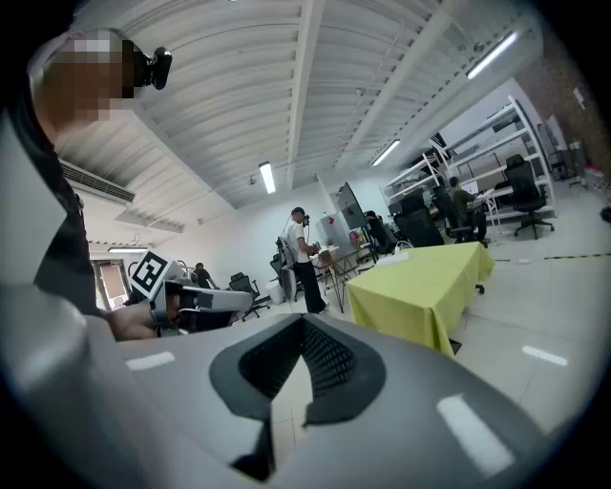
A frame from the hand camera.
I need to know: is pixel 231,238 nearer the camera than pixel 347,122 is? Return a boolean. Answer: False
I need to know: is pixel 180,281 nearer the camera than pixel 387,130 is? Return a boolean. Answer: True
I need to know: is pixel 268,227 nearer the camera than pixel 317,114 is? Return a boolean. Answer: False
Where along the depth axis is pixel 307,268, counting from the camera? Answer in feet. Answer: 6.2
